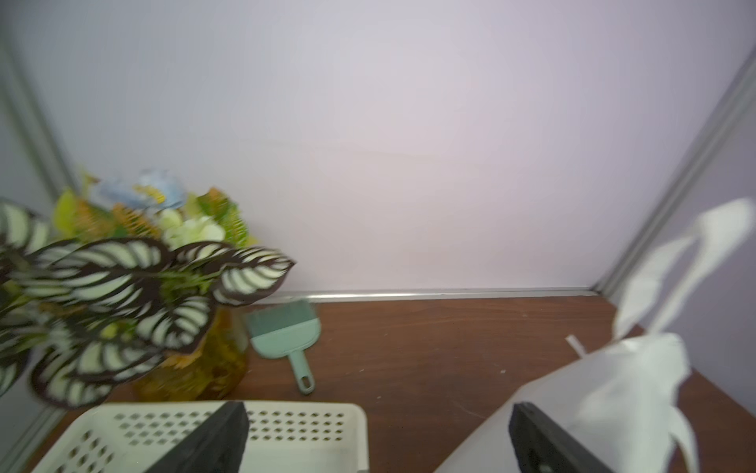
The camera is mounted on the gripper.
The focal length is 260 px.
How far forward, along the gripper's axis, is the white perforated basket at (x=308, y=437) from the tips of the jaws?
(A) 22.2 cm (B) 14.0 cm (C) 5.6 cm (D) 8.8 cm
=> B
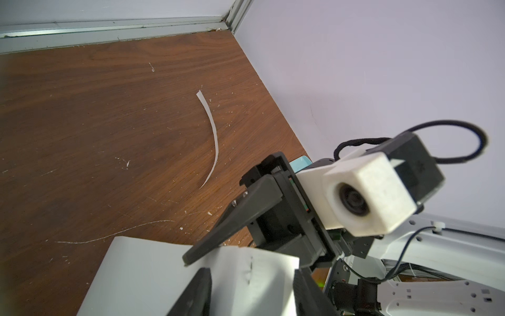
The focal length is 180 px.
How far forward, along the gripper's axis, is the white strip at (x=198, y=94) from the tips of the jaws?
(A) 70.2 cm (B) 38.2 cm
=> B
